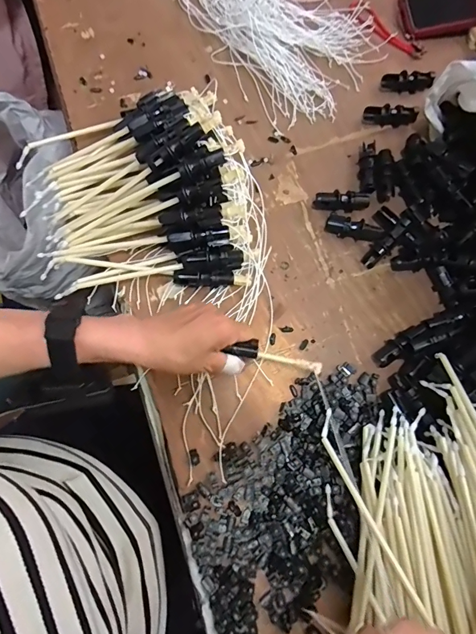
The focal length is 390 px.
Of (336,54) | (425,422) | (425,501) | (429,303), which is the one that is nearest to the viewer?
(425,501)

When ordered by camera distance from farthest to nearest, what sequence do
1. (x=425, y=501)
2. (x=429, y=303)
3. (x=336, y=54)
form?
(x=336, y=54) → (x=429, y=303) → (x=425, y=501)

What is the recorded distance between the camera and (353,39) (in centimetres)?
53.3

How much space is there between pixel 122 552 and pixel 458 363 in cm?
37.1

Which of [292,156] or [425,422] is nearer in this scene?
[425,422]

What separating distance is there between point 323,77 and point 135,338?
0.441m

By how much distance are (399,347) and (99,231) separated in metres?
0.353

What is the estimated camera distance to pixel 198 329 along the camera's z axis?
1.133ft

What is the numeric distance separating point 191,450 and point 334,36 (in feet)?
1.857

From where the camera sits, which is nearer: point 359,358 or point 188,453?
point 188,453

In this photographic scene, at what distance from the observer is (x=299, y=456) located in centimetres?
40.2

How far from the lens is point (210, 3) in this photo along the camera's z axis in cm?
53.9

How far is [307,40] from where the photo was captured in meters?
0.529

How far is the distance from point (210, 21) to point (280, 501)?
610 mm

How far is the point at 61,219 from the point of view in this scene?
444 millimetres

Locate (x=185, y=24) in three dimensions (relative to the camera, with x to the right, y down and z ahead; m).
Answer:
(-0.073, -0.405, 0.539)

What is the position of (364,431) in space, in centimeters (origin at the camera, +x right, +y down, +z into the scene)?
(13.0, 11.8, 40.1)

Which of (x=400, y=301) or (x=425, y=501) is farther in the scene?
(x=400, y=301)

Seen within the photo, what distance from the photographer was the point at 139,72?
0.514 m

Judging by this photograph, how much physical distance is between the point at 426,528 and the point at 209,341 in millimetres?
262

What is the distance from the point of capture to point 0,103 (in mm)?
591

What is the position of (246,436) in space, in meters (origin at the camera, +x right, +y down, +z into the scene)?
(0.009, 0.125, 0.408)

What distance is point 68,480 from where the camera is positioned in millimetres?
360
